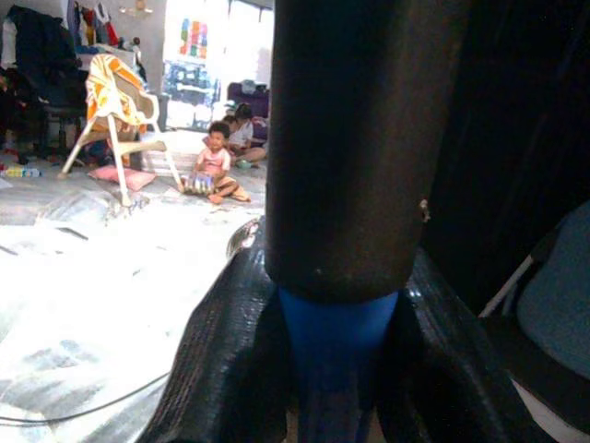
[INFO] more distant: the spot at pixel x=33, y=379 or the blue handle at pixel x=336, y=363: the spot at pixel x=33, y=379
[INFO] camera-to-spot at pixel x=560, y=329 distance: 0.890 m
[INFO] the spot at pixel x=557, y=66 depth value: 0.893 m
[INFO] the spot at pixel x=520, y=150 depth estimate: 0.941 m
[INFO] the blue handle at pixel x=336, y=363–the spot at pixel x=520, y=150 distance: 1.057 m
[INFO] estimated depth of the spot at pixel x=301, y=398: 0.068 m
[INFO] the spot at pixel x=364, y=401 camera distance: 0.070 m
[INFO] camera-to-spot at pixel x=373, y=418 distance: 0.075 m
